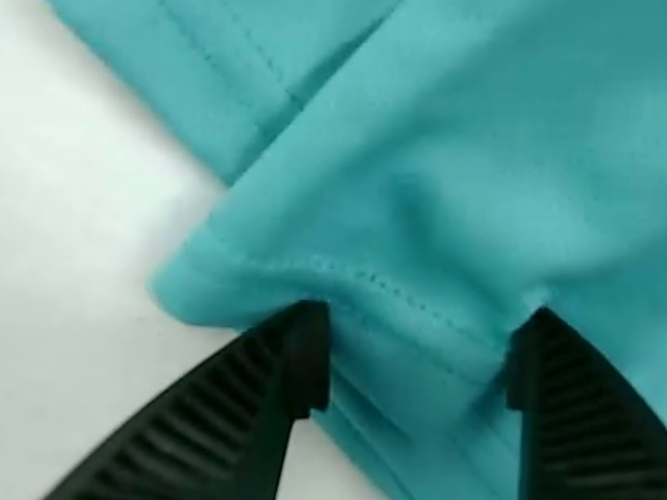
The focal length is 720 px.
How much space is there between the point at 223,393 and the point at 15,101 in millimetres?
59

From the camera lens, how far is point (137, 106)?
0.12m

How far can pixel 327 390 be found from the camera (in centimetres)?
12.5

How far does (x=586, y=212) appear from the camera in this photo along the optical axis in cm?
12.2

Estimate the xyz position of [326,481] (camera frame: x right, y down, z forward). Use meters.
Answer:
(-0.001, 0.047, 0.151)

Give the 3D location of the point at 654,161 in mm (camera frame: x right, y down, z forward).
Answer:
(53, -15, 118)

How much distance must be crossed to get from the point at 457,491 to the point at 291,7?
0.314 feet

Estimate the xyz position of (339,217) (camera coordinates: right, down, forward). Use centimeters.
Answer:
(0.1, -0.6, 12.5)

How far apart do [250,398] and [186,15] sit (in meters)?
0.06

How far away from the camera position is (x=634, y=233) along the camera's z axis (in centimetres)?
12.2

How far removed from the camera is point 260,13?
11.4 centimetres

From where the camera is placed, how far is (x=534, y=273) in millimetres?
124

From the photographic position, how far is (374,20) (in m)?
0.11

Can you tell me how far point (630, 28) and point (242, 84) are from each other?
0.205ft

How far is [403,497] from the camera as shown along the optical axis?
14.4 cm

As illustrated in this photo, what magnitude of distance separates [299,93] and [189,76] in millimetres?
18

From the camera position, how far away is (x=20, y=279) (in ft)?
0.44

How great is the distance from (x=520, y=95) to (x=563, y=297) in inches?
1.46
